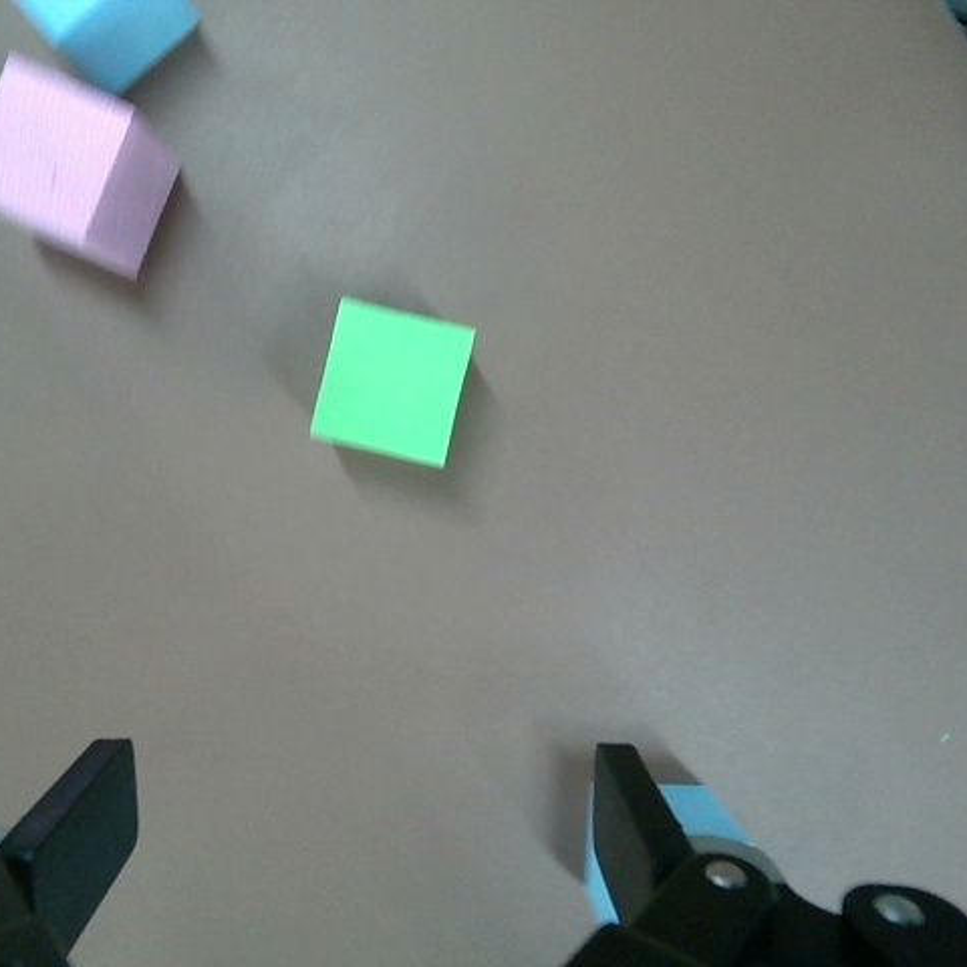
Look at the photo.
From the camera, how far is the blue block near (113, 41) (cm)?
36.0 cm
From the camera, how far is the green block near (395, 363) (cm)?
33.8 cm
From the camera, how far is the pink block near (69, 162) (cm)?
33.6 cm
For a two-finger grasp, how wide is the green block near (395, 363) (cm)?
5.8 cm
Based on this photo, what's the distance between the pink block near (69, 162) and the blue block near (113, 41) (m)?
0.071 m
